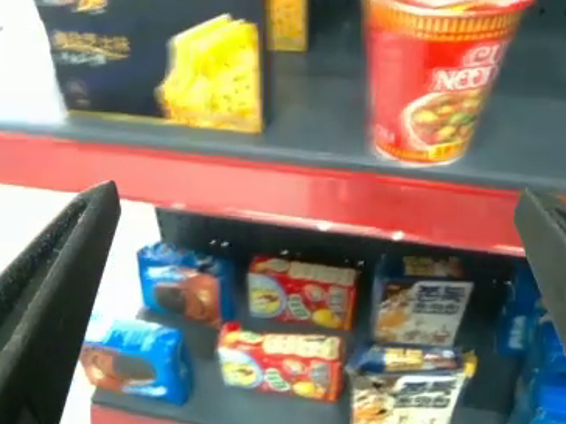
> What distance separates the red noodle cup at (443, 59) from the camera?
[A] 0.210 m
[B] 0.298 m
[B]
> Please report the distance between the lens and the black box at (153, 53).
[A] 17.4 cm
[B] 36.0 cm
[B]
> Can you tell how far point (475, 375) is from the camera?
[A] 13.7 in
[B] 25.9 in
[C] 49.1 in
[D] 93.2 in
[B]
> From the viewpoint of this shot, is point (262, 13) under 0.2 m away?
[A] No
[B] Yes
[A]
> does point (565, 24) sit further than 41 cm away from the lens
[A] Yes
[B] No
[A]
